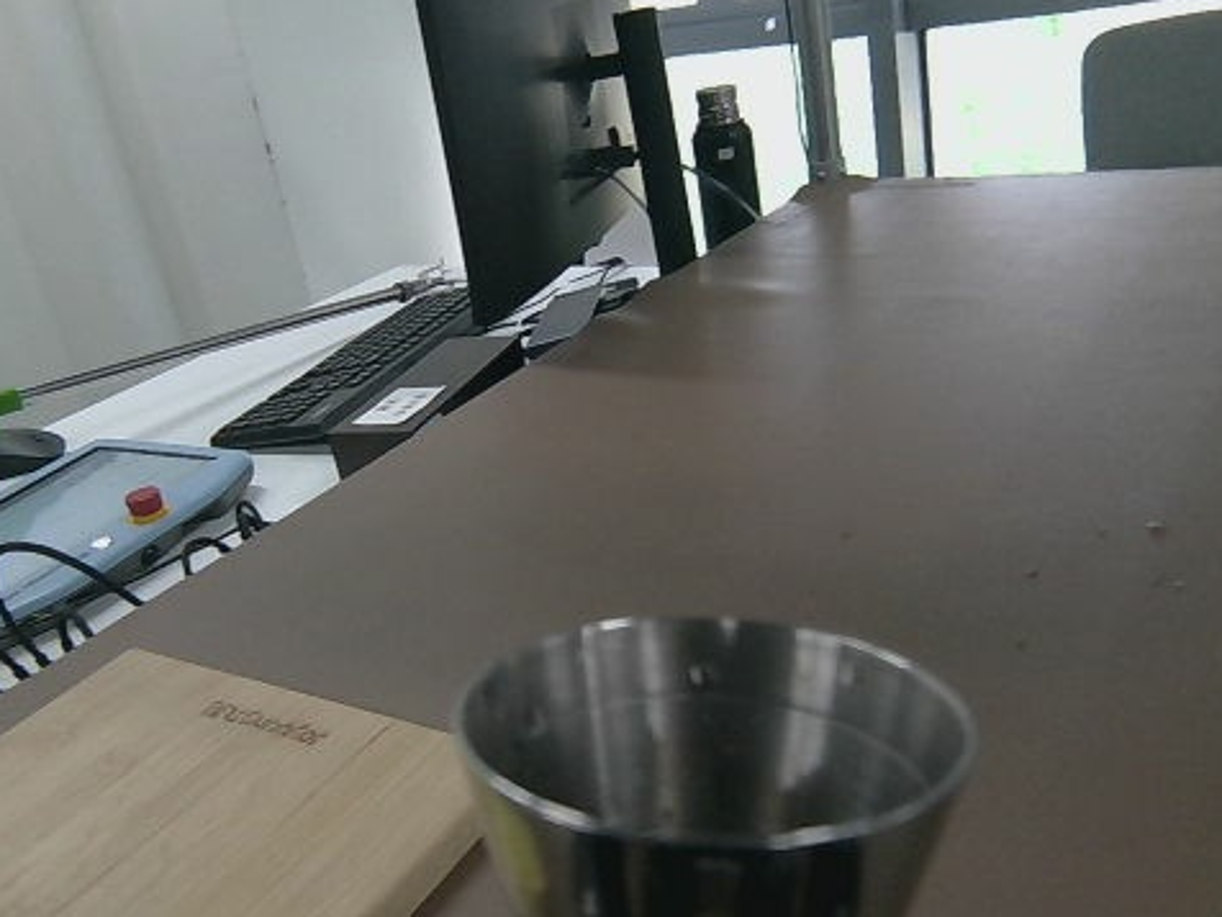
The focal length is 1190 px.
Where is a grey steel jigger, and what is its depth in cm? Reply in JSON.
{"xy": [712, 794], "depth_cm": 12.5}
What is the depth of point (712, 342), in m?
0.916
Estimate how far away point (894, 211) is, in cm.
119.9
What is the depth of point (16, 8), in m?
2.352
